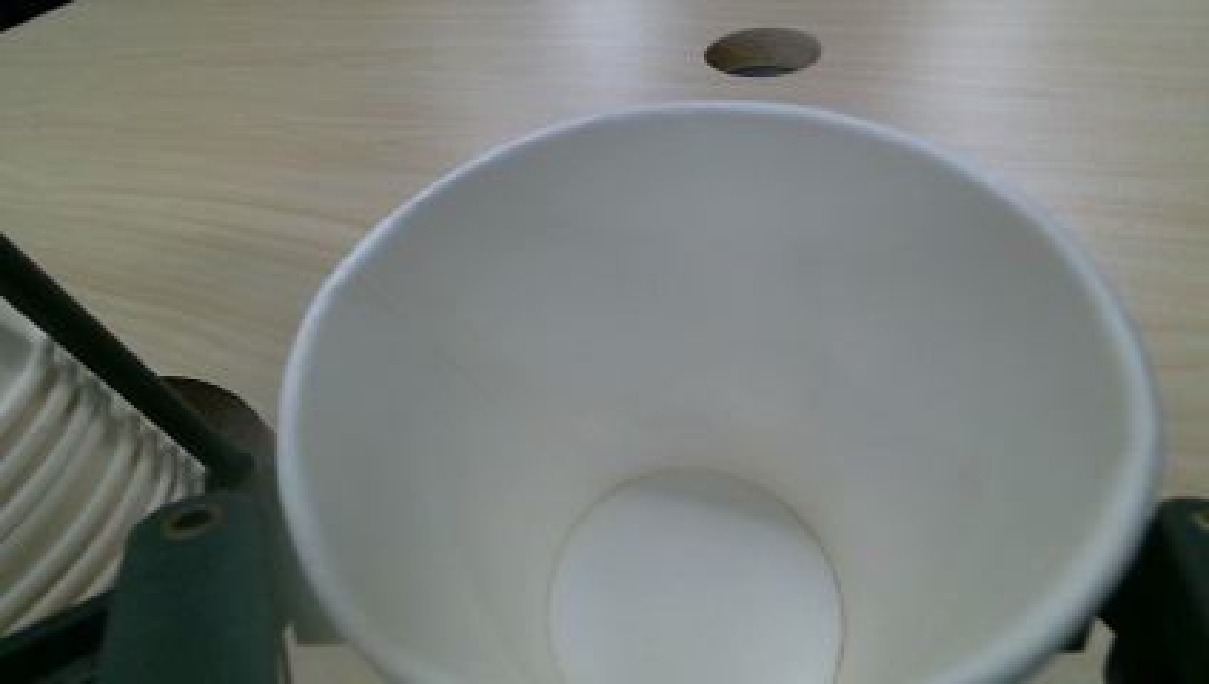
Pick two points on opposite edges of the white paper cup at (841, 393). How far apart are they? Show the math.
True span ≈ 8.1 cm
Edges: (283, 393), (1153, 393)
Span in pixels = 1153 - 283 = 870 px
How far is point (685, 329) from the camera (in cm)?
9.8
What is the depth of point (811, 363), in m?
0.094
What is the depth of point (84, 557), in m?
0.105
